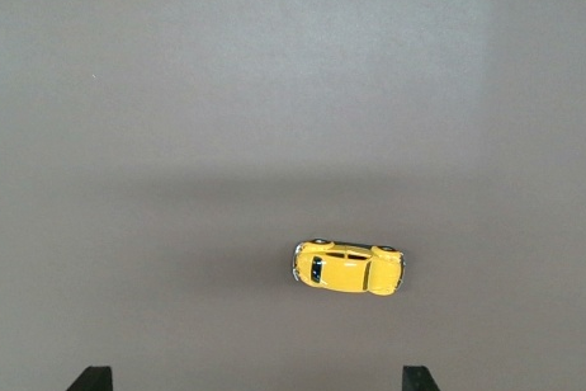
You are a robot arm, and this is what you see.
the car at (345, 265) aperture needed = 1.9 inches
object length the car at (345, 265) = 4.3 inches
